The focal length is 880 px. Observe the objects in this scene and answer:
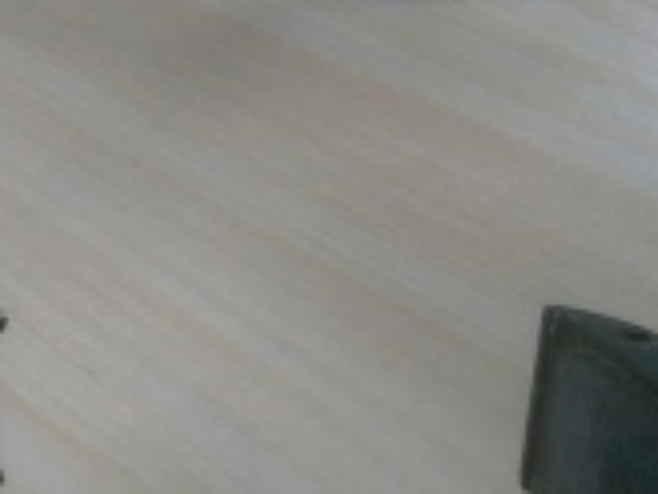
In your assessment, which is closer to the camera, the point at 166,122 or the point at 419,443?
the point at 419,443

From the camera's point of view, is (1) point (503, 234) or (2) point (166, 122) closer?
(1) point (503, 234)

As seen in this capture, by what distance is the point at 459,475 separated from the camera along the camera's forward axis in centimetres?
15.8

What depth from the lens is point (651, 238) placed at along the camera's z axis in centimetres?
19.2

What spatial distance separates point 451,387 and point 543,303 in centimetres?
2.7

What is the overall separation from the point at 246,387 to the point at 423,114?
84 millimetres

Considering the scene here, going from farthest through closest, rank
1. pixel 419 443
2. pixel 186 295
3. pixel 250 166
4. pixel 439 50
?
pixel 439 50
pixel 250 166
pixel 186 295
pixel 419 443

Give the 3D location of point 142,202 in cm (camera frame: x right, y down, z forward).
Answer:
(-4.3, -1.0, 19.8)

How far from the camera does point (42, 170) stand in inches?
8.07

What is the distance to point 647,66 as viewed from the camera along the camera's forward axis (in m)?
0.23

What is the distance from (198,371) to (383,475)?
1.61 inches

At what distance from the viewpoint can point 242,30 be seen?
23.7cm

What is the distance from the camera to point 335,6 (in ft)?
0.80

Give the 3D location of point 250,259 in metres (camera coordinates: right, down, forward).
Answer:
(-0.017, 0.003, 0.188)

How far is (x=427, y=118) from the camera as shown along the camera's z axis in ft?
0.70

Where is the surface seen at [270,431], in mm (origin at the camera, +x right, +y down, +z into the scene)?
(-11, 35, 162)

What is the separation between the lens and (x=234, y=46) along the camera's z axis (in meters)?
0.23

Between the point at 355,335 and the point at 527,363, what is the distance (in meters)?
0.03

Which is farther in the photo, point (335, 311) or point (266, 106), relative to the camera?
point (266, 106)

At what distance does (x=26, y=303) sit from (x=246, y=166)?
60mm

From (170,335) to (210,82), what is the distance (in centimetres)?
7.7

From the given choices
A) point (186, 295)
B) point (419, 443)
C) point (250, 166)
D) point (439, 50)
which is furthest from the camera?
point (439, 50)

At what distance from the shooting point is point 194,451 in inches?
6.26
